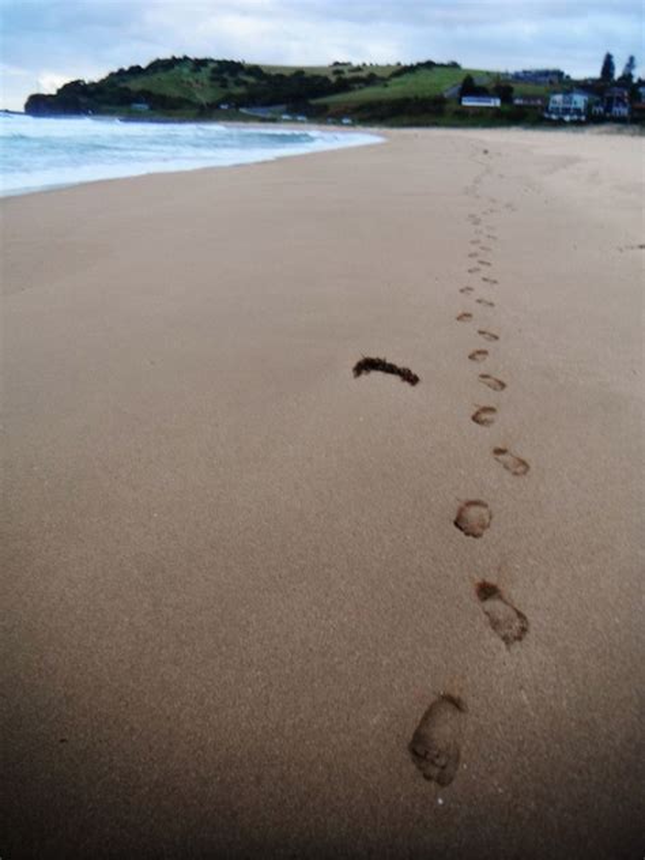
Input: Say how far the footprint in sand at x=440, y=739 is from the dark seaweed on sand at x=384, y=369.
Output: 1.49 meters
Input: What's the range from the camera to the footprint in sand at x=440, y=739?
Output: 1.37 meters
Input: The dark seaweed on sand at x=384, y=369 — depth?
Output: 2.53 meters
